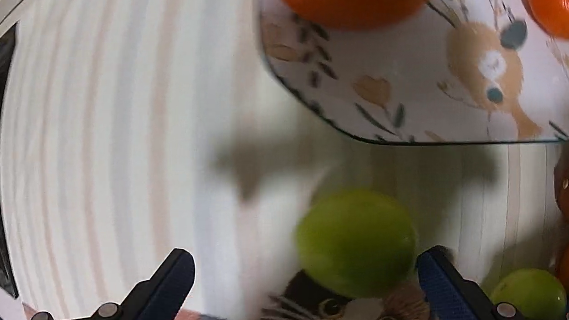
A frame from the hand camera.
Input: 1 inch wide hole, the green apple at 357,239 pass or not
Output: no
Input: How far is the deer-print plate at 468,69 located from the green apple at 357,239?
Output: 4.9 inches
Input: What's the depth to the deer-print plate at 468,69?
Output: 5.7 inches
